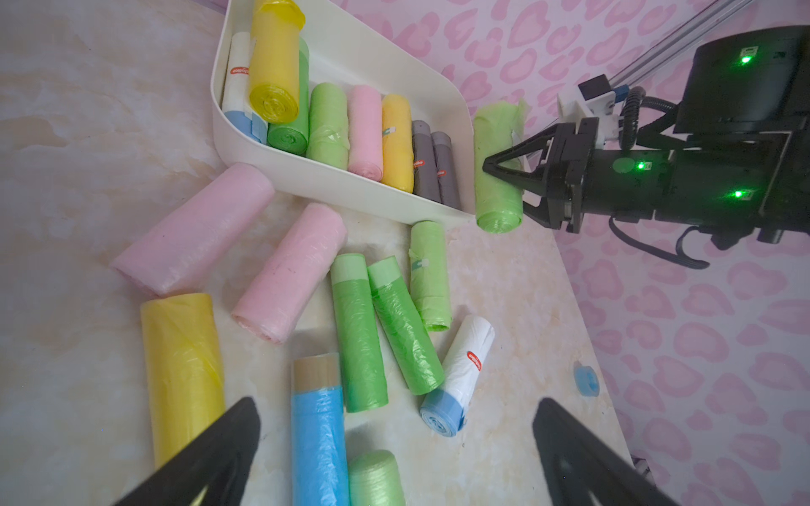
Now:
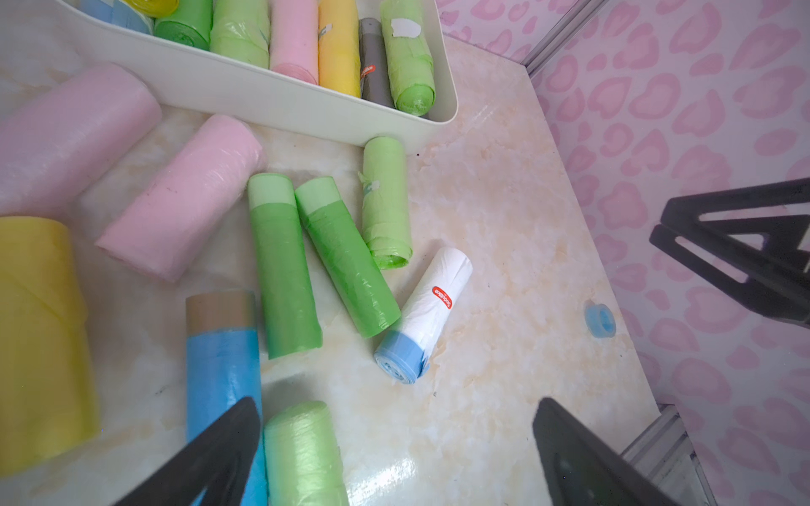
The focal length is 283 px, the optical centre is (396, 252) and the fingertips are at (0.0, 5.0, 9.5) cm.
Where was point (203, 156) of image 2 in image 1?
[312, 241]
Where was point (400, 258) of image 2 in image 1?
[443, 326]
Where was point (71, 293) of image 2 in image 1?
[218, 354]
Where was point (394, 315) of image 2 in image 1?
[441, 376]
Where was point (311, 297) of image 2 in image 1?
[382, 361]
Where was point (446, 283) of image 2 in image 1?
[477, 348]
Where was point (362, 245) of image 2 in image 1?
[417, 315]
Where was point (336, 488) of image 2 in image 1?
out of view
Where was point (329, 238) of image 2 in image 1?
[394, 309]
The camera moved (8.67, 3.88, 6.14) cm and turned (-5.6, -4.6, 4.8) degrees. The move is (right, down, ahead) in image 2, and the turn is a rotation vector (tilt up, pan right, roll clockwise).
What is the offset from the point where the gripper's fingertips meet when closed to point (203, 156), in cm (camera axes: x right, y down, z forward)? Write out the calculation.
Same point in image 1: (312, 241)
Lens distortion: small
Corrected for the turn = (312, 241) rotated by (5.6, 4.6, -4.8) degrees = (334, 220)
Shift in x = 334 − 203 = 131 px
Pixels from centre = 334 − 396 = -62 px
Depth = (focal length × move right − pixels from centre × move ahead) ÷ shift = (283 × 8.67 − (-62) × 6.14) ÷ 131 = (2453.61 − (-380.68)) ÷ 131 = 2834.29 ÷ 131 = 21.6 cm
Right of the camera ≈ -14.7 cm
Down from the camera ≈ -6.8 cm
From the fingertips = (right, down, depth) − fingertips = (-14.7, -6.8, 21.6) − (0.0, 5.0, 9.5) = (-14.7, -11.8, 12.1) cm
Between the fingers? no
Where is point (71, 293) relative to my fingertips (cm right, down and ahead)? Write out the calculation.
Same point in image 1: (218, 354)
Lens distortion: small
Corrected for the turn = (218, 354) rotated by (5.6, 4.6, -4.8) degrees = (260, 332)
Shift in x = 260 − 71 = 189 px
Pixels from centre = 260 − 396 = -136 px
Depth = (focal length × move right − pixels from centre × move ahead) ÷ shift = (283 × 8.67 − (-136) × 6.14) ÷ 189 = (2453.61 − (-835.04)) ÷ 189 = 3288.65 ÷ 189 = 17.4 cm
Right of the camera = (x − centre x) × depth ÷ focal length = (71 − 396) × 17.4 ÷ 283 = -20.0 cm
Down from the camera = (y − centre y) × depth ÷ focal length = (293 − 252) × 17.4 ÷ 283 = 2.5 cm
From the fingertips = (right, down, depth) − fingertips = (-20.0, 2.5, 17.4) − (0.0, 5.0, 9.5) = (-20.0, -2.5, 7.9) cm
Between the fingers? no
